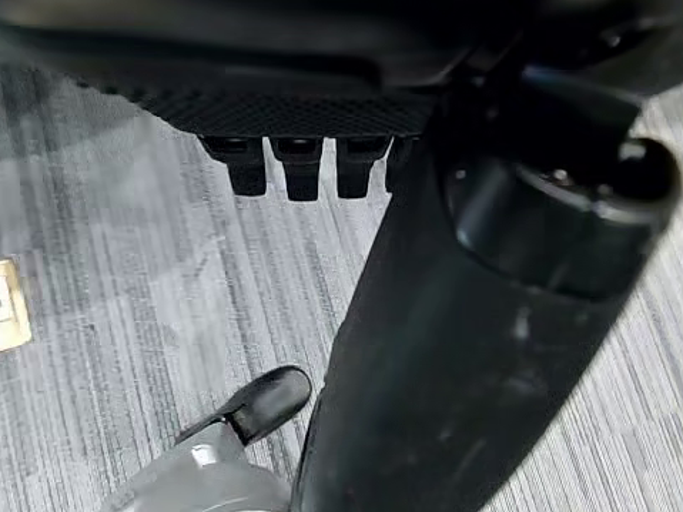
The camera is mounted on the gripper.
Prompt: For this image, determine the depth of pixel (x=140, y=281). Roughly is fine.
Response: That's 0.60 m.

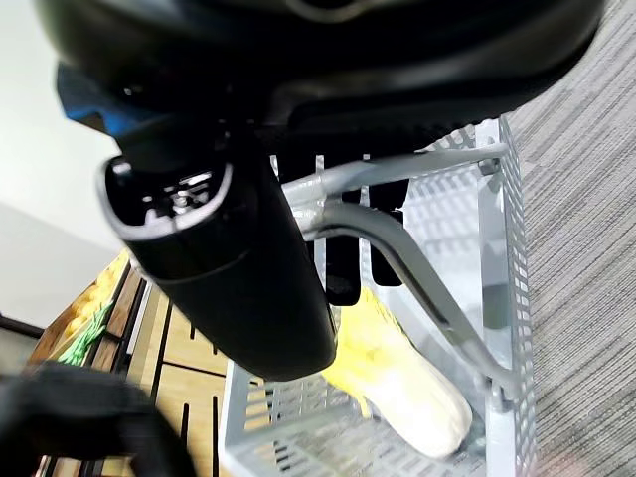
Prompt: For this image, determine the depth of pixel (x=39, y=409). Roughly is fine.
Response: That's 0.11 m.

